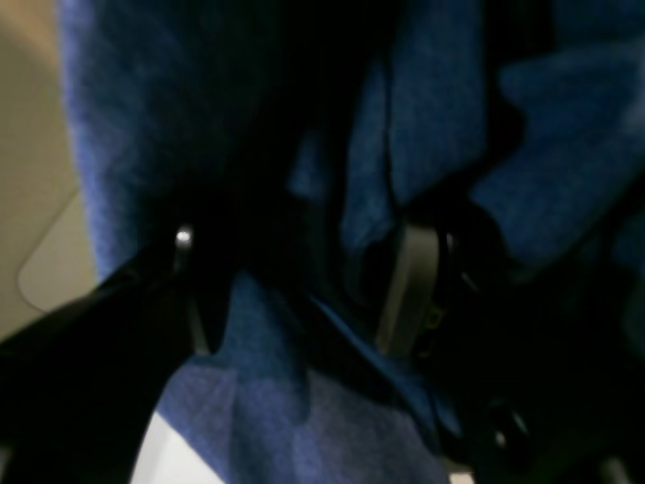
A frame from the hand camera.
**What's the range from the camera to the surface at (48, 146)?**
Roughly 38.2 cm.

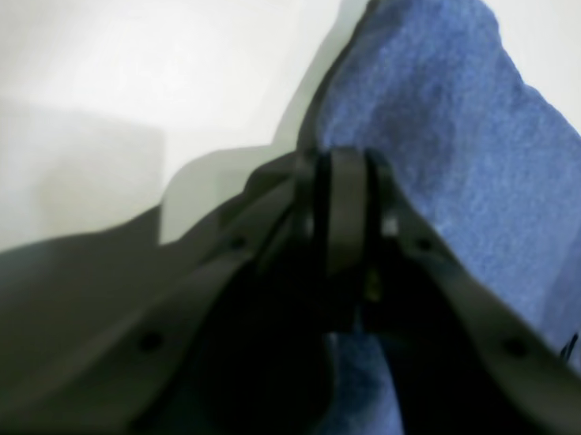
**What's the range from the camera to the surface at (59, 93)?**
Roughly 9.7 cm.

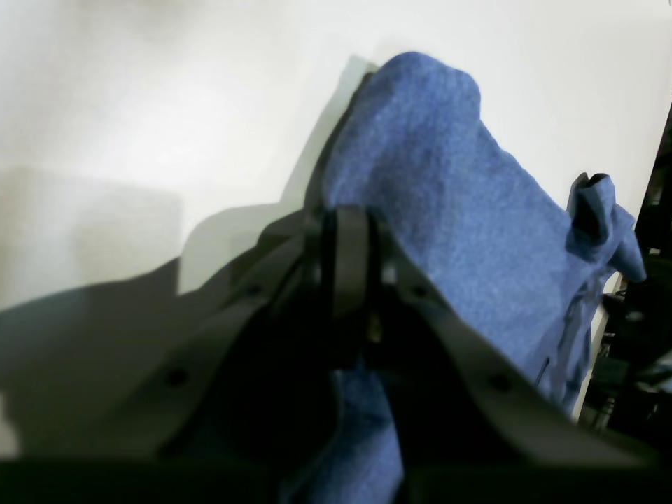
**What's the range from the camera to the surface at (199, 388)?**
Roughly 6.2 cm.

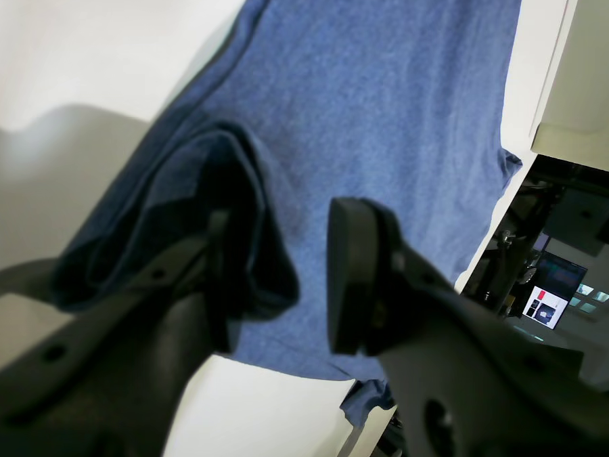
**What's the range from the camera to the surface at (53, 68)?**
Roughly 10.3 cm.

